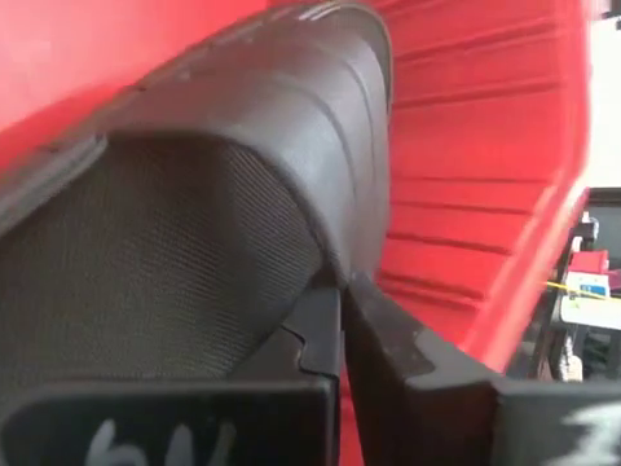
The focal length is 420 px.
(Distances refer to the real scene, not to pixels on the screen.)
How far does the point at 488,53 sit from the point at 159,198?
248 mm

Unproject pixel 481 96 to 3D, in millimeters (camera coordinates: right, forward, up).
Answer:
(117, 287, 93)

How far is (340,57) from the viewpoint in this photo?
5.58 inches

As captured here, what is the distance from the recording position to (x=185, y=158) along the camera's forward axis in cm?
9.6

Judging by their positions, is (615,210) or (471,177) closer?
(471,177)

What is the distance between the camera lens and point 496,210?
26.3 cm

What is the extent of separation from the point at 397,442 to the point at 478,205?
9.20 inches

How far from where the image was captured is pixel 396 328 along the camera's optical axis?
0.247ft

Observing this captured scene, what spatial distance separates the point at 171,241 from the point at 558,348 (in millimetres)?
2258

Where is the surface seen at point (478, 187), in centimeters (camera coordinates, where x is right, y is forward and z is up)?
(11.4, 28.9, 3.1)

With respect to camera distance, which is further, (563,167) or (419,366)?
(563,167)

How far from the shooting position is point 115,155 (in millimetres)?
95

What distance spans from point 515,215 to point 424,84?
0.118 meters

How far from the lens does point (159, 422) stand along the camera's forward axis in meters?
0.034

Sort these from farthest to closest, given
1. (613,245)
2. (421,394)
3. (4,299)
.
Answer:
(613,245) → (4,299) → (421,394)

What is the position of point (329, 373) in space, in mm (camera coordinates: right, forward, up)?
(3, 61, -20)

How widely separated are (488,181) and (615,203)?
5105 mm

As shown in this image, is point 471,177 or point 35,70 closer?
point 35,70

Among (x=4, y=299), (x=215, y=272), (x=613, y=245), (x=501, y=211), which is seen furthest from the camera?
(x=613, y=245)

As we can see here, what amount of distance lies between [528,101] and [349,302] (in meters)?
0.245

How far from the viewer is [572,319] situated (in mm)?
2077

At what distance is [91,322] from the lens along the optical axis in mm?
99

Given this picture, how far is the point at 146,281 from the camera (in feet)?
0.343
